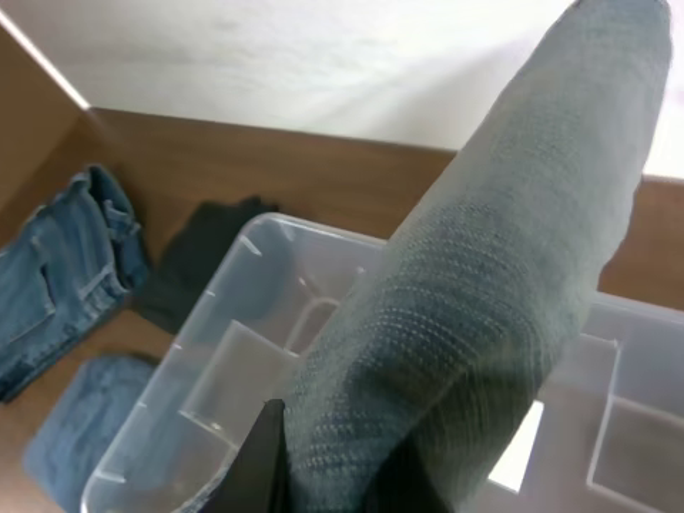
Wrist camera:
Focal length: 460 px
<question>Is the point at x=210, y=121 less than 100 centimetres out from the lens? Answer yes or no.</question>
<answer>Yes</answer>
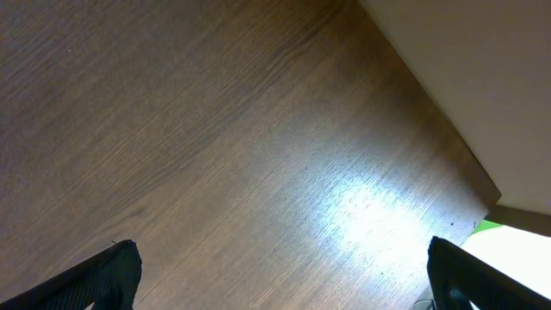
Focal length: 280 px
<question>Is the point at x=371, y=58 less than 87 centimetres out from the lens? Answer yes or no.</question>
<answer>Yes</answer>
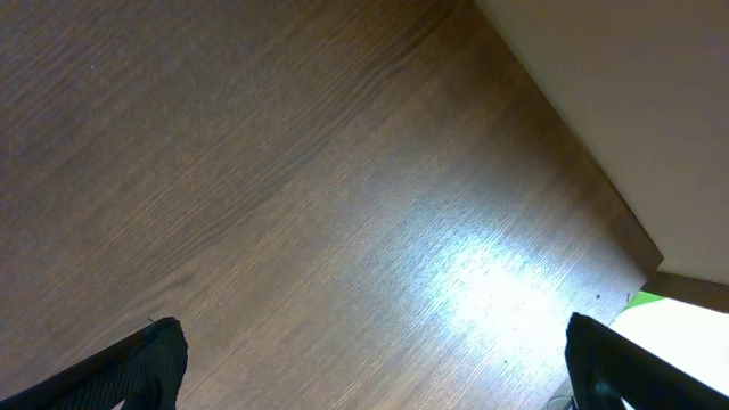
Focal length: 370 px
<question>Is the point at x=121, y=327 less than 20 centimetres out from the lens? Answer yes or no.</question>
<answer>No</answer>
